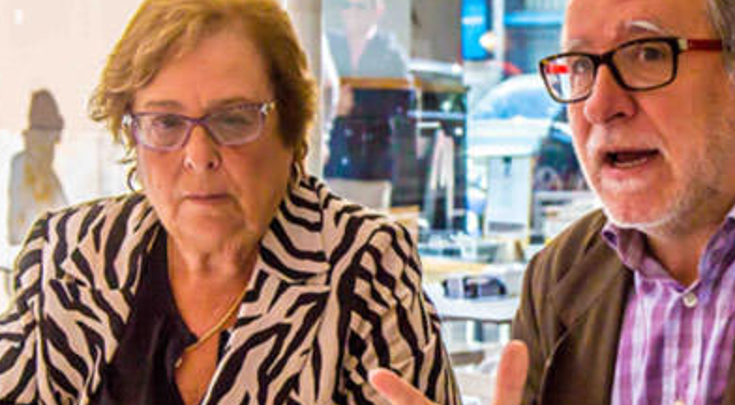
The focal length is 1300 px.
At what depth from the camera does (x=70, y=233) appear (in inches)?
95.4

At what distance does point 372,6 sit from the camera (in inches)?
249

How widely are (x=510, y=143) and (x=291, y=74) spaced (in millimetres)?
3178

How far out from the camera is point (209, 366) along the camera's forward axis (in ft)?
7.43

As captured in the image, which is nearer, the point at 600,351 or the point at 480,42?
the point at 600,351

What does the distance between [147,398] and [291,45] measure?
705 mm

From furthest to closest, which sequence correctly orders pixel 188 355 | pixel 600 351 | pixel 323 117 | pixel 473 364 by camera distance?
pixel 323 117, pixel 473 364, pixel 188 355, pixel 600 351

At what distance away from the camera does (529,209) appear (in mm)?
5300

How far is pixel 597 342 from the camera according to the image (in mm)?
1922

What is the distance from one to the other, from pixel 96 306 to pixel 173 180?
10.4 inches

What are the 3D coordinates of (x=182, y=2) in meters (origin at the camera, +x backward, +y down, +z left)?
(-2.35, -0.35, 0.33)

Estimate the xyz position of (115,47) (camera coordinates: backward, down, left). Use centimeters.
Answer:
(-242, -28, 46)

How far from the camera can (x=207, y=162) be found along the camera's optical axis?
2.26 meters

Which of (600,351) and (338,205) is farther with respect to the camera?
(338,205)

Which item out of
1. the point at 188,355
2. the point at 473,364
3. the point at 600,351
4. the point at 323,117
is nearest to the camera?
the point at 600,351

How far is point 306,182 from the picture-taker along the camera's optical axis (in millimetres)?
2424

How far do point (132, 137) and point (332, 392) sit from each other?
59 cm

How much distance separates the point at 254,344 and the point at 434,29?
395 cm

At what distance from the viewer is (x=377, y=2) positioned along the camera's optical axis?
629 cm

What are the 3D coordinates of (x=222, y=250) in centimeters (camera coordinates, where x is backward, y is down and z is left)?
(-233, 9, 26)

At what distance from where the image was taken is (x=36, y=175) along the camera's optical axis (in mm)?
6918

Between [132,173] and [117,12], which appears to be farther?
[117,12]

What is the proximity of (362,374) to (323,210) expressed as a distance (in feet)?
1.06
